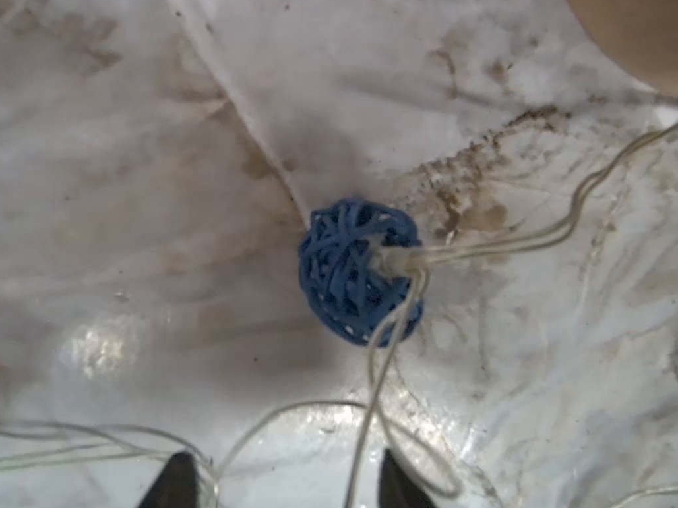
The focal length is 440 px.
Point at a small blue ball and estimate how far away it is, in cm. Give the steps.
Pixel: (353, 296)
Endpoints: (333, 330), (375, 203)
Size in pixels = √((375 - 333)² + (330 - 203)²) = 134 px
Real size ≈ 3.1 cm
Depth = focal length × real size / size in pixels = 440 × 3.1 / 134 = 10.2 cm
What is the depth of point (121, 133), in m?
0.10
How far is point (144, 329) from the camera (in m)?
0.11
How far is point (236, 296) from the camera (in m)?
0.11
